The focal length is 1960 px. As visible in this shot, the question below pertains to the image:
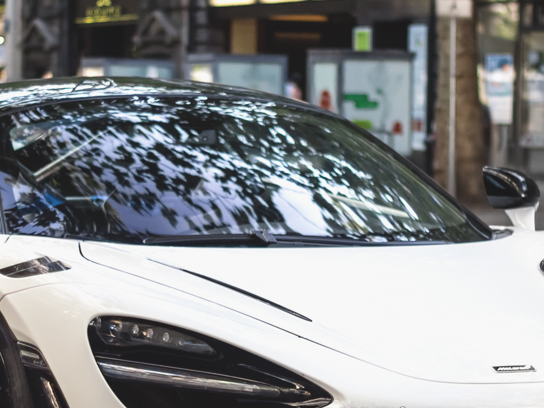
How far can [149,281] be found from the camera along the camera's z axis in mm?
4767

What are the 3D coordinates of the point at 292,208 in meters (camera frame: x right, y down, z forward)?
(0.06, 0.01, 5.49)

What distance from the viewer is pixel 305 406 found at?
14.8ft

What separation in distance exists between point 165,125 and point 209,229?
59cm

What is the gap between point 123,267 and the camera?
15.9 feet

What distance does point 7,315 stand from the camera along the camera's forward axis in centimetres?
482

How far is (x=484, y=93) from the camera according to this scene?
32.0 m

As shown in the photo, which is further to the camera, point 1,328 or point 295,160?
point 295,160

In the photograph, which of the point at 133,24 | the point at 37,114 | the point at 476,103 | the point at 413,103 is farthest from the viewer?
the point at 133,24

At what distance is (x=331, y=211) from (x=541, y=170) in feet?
84.4

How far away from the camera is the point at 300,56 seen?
118ft

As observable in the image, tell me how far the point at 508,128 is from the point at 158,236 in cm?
2662

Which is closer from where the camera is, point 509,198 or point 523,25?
point 509,198

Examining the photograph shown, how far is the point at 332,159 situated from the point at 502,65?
2515 cm

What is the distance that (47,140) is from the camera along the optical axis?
5604mm

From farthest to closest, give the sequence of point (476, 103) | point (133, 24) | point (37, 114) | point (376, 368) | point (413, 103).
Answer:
point (133, 24)
point (413, 103)
point (476, 103)
point (37, 114)
point (376, 368)

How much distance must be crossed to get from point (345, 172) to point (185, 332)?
1.38 metres

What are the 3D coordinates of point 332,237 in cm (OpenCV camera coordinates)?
(17, 9, 540)

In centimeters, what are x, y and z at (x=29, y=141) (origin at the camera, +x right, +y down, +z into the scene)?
(-69, -18, 560)

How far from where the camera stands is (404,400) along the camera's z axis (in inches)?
179

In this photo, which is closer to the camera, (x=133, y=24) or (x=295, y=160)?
(x=295, y=160)

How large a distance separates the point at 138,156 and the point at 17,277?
792mm

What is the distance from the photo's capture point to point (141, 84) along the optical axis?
614cm
